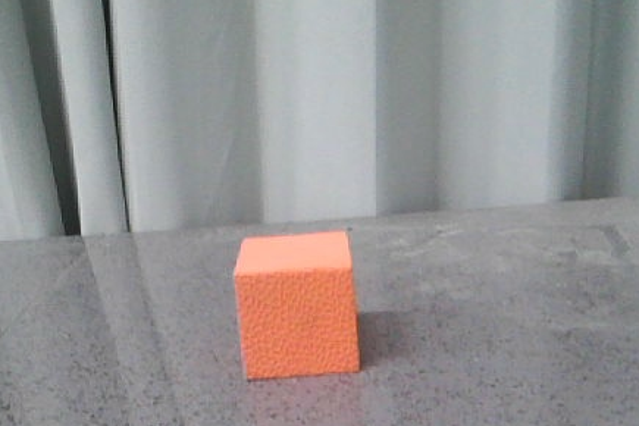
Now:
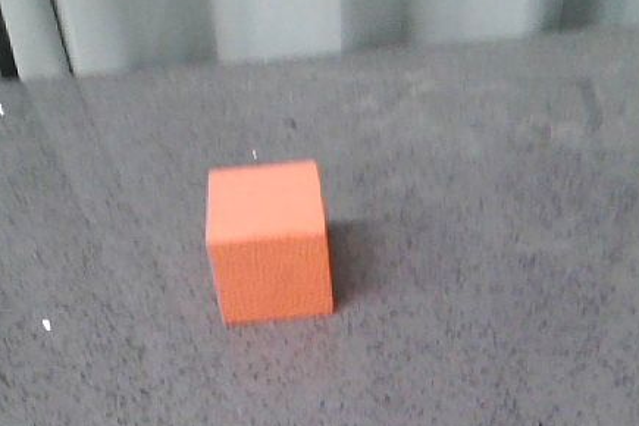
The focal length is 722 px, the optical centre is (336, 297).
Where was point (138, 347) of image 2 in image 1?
[154, 396]
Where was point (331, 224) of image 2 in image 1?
[360, 311]
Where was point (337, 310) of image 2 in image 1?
[363, 369]
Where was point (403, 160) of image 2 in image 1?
[432, 274]
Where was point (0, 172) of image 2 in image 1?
[48, 287]
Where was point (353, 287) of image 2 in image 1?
[380, 354]
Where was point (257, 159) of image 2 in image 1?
hidden
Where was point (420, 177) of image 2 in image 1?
[450, 283]
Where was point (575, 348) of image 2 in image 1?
[620, 395]
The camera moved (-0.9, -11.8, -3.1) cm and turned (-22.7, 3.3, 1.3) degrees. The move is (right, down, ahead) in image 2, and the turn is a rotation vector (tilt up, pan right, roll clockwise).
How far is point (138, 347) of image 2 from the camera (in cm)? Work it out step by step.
Match in image 1: (154, 396)
Lens distortion: small
Corrected for the turn = (154, 396) rotated by (22.7, -3.3, -1.3) degrees = (103, 109)
Parallax in y = 109 − 347 = -238 px
Pixels from centre = 109 − 297 = -188 px
Depth = (focal length × move down − pixels from centre × move ahead) ÷ parallax = (722 × (-11.8) − (-188) × (-3.1)) ÷ (-238) = (-8519.6 − 582.8) ÷ (-238) = -9102.4 ÷ (-238) = 38.2 cm
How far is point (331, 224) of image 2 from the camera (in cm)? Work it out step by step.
Match in image 1: (360, 311)
Lens distortion: small
Corrected for the turn = (360, 311) rotated by (22.7, -3.3, -1.3) degrees = (315, 11)
Parallax in y = 11 − 224 = -213 px
Pixels from centre = 11 − 297 = -286 px
Depth = (focal length × move down − pixels from centre × move ahead) ÷ parallax = (722 × (-11.8) − (-286) × (-3.1)) ÷ (-213) = (-8519.6 − 886.6) ÷ (-213) = -9406.2 ÷ (-213) = 44.2 cm
